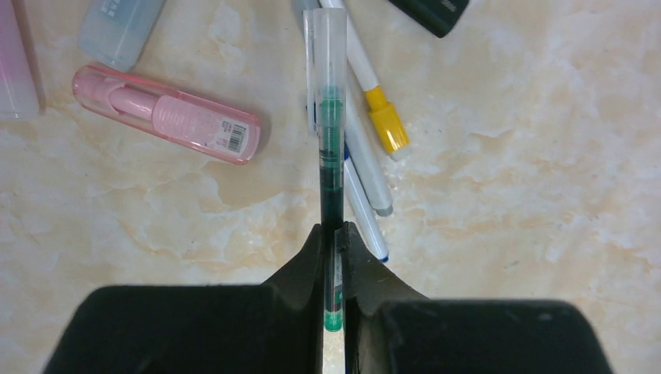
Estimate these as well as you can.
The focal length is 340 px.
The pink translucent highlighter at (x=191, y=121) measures 24 millimeters across.
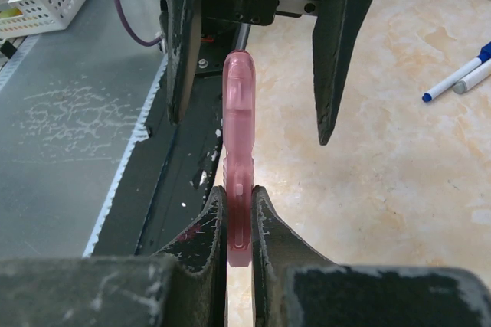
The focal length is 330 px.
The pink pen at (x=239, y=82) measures 11 millimeters across.
